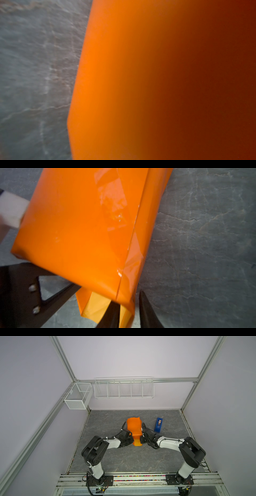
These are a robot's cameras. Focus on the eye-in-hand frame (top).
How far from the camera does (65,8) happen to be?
5.7 centimetres

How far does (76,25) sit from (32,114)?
5.8cm

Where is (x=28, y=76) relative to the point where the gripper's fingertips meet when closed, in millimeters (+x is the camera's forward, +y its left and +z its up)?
(-44, 56, 52)

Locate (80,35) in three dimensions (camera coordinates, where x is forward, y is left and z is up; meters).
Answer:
(0.063, 0.034, 0.028)

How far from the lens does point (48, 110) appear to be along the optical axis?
57 mm

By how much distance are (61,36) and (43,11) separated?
1.3 centimetres

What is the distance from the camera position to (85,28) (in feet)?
0.21

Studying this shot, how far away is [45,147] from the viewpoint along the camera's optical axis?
58mm

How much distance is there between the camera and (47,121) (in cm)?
5.7

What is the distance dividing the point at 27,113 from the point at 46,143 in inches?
0.88

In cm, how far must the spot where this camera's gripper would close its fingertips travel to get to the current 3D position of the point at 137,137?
8.5

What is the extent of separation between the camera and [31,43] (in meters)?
0.05

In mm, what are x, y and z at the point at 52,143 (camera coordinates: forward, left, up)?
(60, 51, -40)

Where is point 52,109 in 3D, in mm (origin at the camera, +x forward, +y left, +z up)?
(58, 50, -19)

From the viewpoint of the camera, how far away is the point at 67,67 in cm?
6.1

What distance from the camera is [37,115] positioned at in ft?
0.18

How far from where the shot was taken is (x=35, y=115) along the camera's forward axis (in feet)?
0.18

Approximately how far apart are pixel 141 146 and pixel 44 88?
0.07m

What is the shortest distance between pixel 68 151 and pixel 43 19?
83mm
